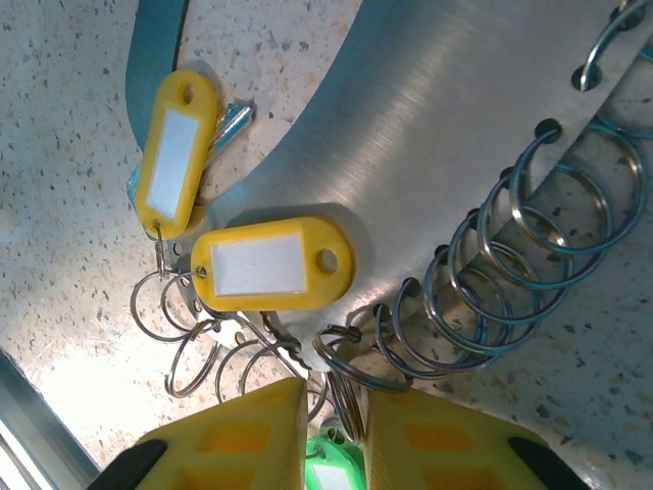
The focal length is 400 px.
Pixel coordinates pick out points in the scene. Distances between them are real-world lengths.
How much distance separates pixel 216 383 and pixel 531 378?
0.296 ft

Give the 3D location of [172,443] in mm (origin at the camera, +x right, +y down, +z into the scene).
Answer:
(-25, 31, 63)

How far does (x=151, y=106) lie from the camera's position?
0.395ft

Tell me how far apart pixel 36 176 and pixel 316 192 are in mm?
129

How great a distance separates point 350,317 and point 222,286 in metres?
0.04

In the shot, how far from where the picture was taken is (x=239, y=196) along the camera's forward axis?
4.30 inches

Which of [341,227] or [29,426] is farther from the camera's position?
[29,426]

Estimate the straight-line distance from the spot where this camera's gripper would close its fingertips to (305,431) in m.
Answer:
0.01

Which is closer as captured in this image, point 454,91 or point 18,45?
point 454,91

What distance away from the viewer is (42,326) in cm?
17.3

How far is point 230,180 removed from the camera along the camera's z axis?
0.366 ft

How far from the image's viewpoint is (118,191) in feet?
0.44

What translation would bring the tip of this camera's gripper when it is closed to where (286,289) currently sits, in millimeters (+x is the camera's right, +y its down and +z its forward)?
(-12, -25, 5)

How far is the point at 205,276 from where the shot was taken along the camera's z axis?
11.0 centimetres

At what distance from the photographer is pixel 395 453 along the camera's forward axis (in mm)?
60

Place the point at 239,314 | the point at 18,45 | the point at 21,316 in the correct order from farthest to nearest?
the point at 21,316
the point at 18,45
the point at 239,314

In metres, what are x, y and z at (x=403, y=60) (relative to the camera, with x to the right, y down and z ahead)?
(0.016, -0.040, 0.083)

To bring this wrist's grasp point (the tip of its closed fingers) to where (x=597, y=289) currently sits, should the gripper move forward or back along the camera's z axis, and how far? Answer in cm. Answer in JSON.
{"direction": "back", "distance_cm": 1.9}

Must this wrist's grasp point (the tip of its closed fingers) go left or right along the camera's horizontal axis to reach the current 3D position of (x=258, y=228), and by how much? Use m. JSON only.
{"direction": "left", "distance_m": 0.019}

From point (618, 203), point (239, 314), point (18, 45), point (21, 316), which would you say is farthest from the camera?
point (21, 316)

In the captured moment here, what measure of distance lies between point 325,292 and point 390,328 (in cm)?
1.7

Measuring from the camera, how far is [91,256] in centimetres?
14.8

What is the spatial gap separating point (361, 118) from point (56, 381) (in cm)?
17.7

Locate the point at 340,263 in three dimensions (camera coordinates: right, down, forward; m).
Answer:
(0.003, 0.003, 0.091)

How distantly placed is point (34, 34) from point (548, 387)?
0.638 ft

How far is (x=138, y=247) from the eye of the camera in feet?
0.44

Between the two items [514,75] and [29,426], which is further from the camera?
[29,426]
